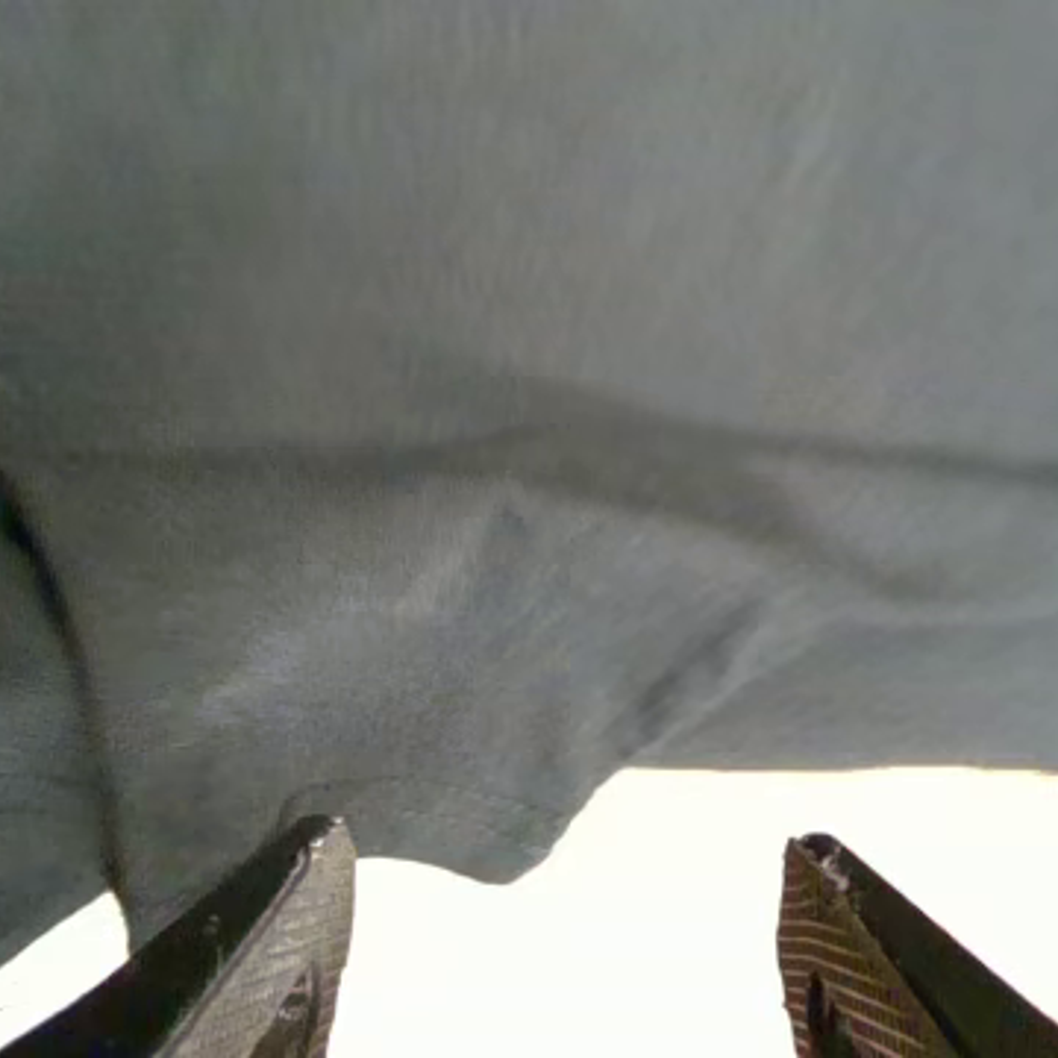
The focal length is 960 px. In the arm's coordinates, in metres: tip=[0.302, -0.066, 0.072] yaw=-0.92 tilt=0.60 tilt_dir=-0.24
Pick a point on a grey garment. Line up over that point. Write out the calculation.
Grey garment: at (489, 398)
Spot straight below the gripper: (347, 681)
Error right in the picture ~ 0.026 m
Error up in the picture ~ 0.051 m
Picture right, in the arm's axes = (cos(yaw), sin(yaw)) = (cos(-0.92), sin(-0.92)) = (0.606, -0.796)
Picture up, in the arm's axes = (-sin(yaw), cos(yaw)) = (0.796, 0.606)
Move = error right * picture right + error up * picture up = 0.026 * (0.606, -0.796) + 0.051 * (0.796, 0.606) = (0.056, 0.010) m
Goal = tip + move = (0.302, -0.066) + (0.056, 0.010) = (0.358, -0.056) m
Length of the move = sqrt(0.056**2 + 0.010**2) = 0.057 m
Lined up before the move (within 0.02 m)? 0.057 >= 0.02, so no
